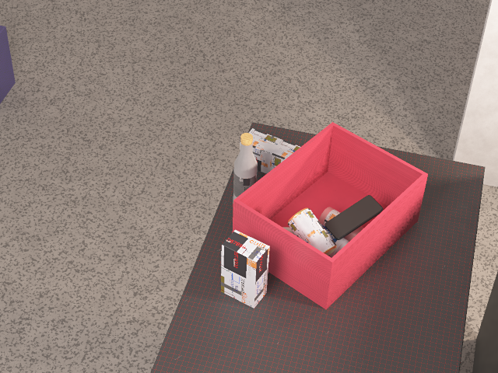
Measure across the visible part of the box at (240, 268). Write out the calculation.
Actual size ~ 10.9 cm
Opposite edges: (221, 267), (267, 270)
Apparent size = sqrt((267 - 221)**2 + (270 - 267)**2) = 46 px
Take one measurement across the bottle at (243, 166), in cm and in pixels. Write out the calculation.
Actual size ~ 5.7 cm
Opposite edges: (234, 166), (257, 166)
Apparent size = 257 - 234 = 23 px
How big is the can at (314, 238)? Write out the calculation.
Actual size ~ 12.4 cm
Opposite edges: (296, 214), (327, 255)
Apparent size = sqrt((327 - 296)**2 + (255 - 214)**2) = 51 px
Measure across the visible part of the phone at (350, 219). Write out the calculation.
Actual size ~ 14.2 cm
Opposite edges: (330, 233), (377, 202)
Apparent size = sqrt((377 - 330)**2 + (233 - 202)**2) = 56 px
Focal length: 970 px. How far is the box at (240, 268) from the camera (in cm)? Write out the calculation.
Depth = focal length * actual size / apparent size = 970 * 10.9 / 46 = 229.8 cm
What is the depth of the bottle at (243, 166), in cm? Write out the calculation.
Depth = focal length * actual size / apparent size = 970 * 5.7 / 23 = 240.4 cm
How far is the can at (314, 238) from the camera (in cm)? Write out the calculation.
Depth = focal length * actual size / apparent size = 970 * 12.4 / 51 = 235.8 cm
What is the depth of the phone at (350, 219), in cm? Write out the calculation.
Depth = focal length * actual size / apparent size = 970 * 14.2 / 56 = 246.0 cm
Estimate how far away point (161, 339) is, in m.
3.20
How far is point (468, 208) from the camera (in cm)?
260.3
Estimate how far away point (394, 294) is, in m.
2.38
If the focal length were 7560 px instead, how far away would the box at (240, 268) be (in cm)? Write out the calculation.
Depth = focal length * actual size / apparent size = 7560 * 10.9 / 46 = 1791.4 cm
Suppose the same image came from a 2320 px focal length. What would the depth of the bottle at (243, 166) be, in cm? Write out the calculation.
Depth = focal length * actual size / apparent size = 2320 * 5.7 / 23 = 575.0 cm
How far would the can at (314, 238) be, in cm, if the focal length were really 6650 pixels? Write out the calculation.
Depth = focal length * actual size / apparent size = 6650 * 12.4 / 51 = 1616.9 cm
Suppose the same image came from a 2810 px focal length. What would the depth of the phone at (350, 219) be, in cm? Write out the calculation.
Depth = focal length * actual size / apparent size = 2810 * 14.2 / 56 = 712.5 cm
